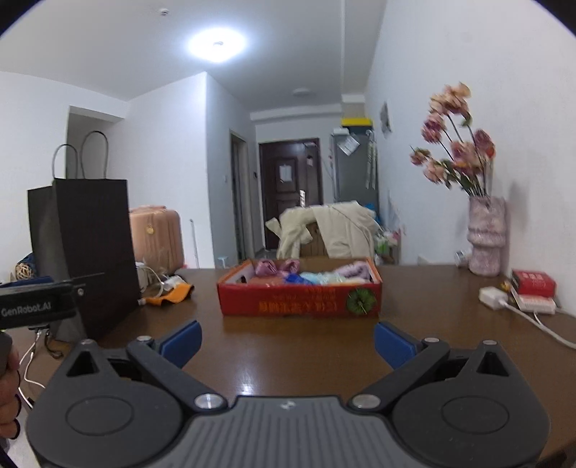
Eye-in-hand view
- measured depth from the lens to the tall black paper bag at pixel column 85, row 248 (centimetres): 41.9
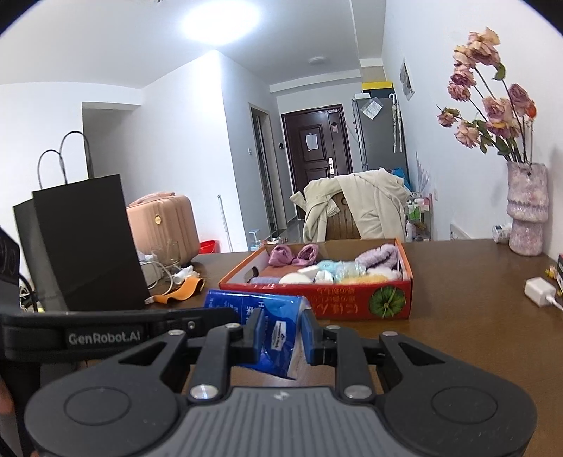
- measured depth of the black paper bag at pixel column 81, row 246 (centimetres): 39.9
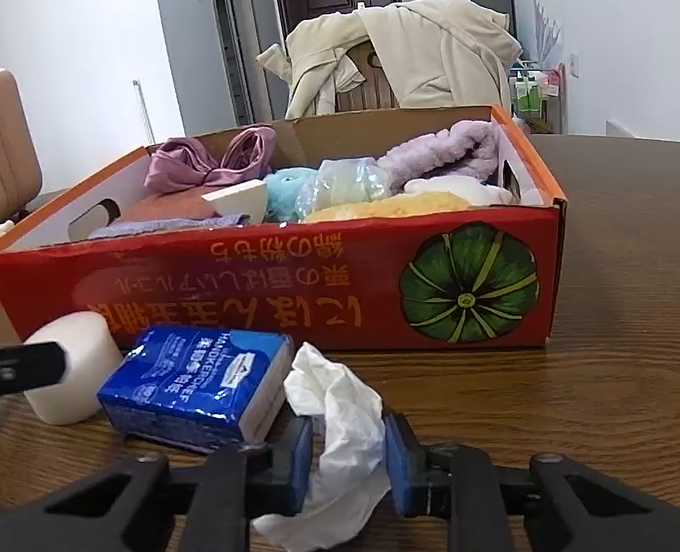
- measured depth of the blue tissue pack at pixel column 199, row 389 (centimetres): 17.8
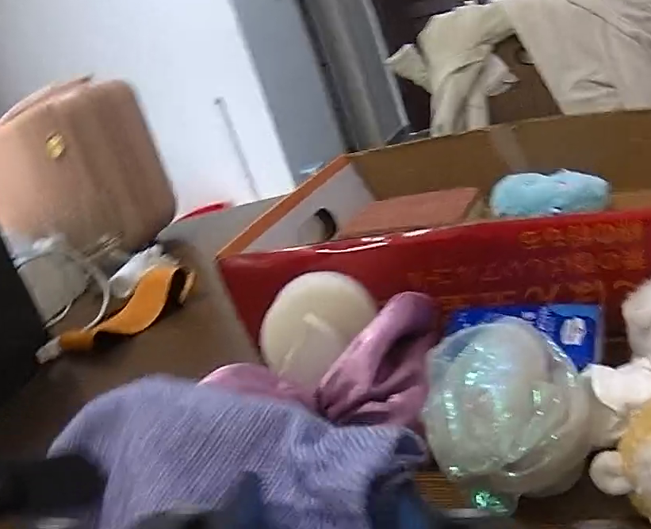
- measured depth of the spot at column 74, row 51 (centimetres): 306.7
